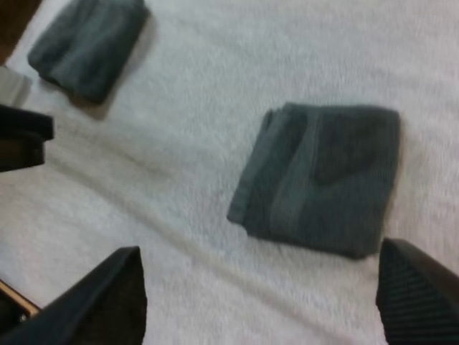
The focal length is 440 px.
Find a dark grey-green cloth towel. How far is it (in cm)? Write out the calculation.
Pixel: (314, 187)
Edges: (249, 158), (391, 187)
Apparent size = √((391 − 249)² + (187 − 158)²) = 145 px
Physical size ≈ 14.8 cm
Depth = focal length × physical size / apparent size = 440 × 14.8 / 145 = 44.9 cm
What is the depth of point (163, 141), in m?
0.539
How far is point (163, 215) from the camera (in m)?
0.509
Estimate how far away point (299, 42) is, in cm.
50.8
